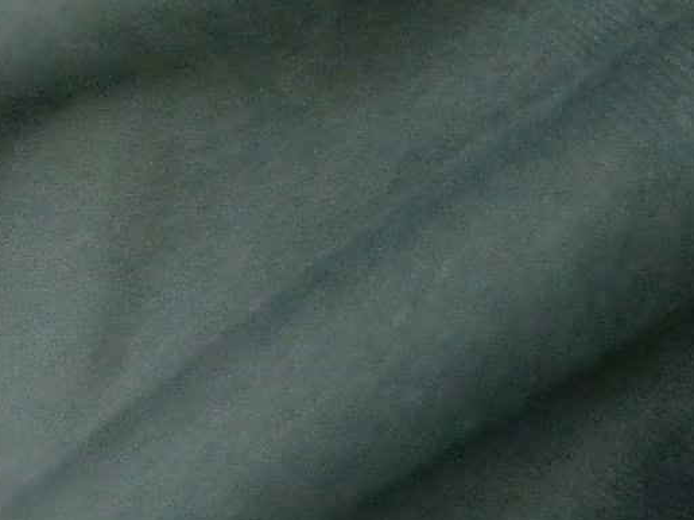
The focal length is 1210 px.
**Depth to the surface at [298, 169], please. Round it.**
5 in

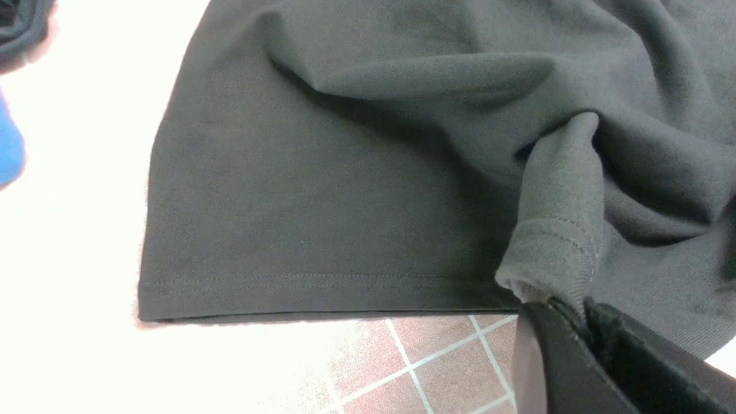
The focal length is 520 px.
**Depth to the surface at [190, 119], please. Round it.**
13 in

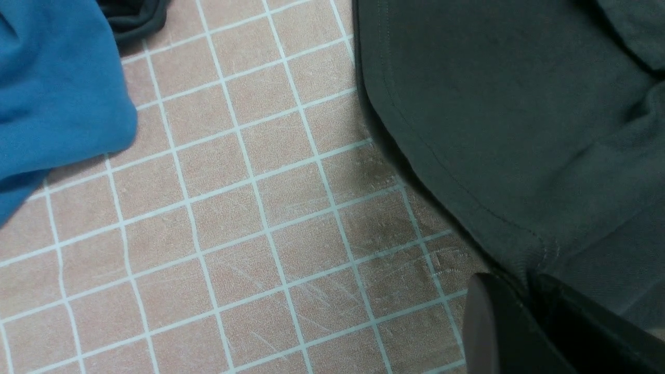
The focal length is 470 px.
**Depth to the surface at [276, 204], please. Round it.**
13 in

